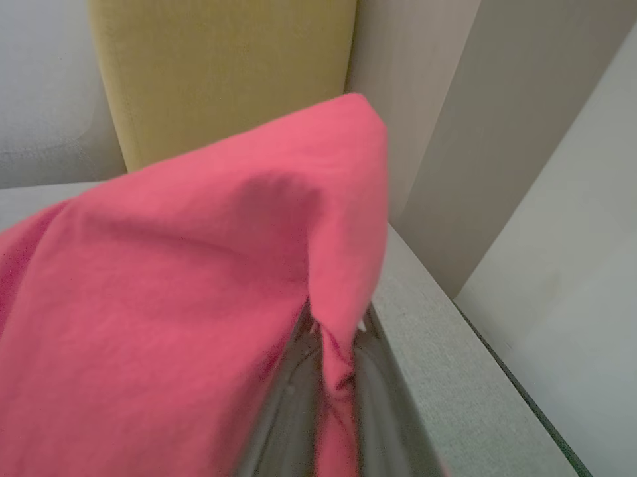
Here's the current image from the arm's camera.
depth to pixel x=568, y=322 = 44.1 cm
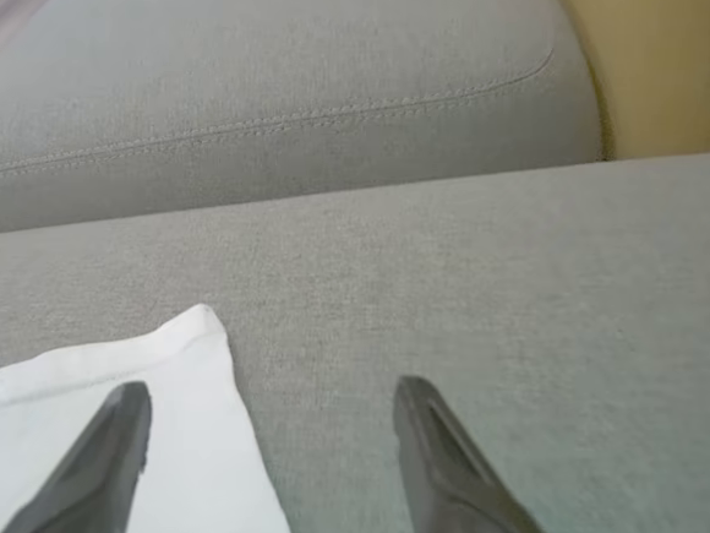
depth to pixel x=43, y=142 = 45.3 cm
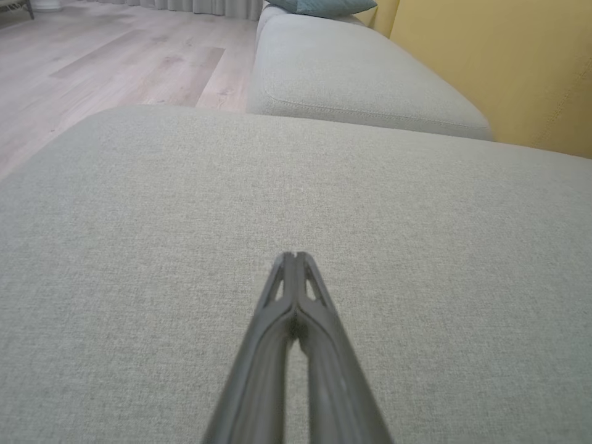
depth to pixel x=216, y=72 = 175.2 cm
